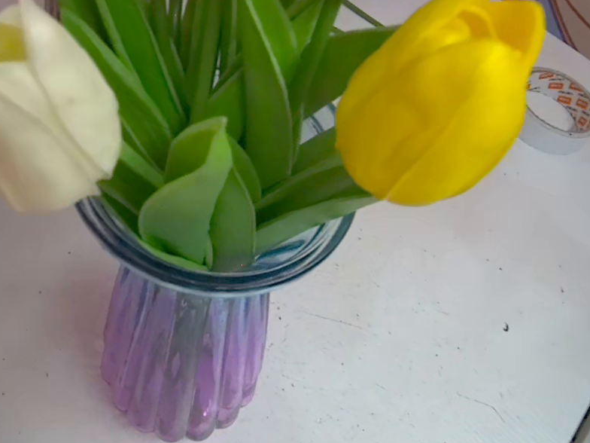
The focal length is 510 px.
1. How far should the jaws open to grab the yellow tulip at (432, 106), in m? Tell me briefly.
Looks like 0.030m.
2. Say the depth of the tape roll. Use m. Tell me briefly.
It's roughly 0.493m from the lens.
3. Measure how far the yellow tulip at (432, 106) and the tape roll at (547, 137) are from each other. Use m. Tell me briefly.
About 0.493m apart.
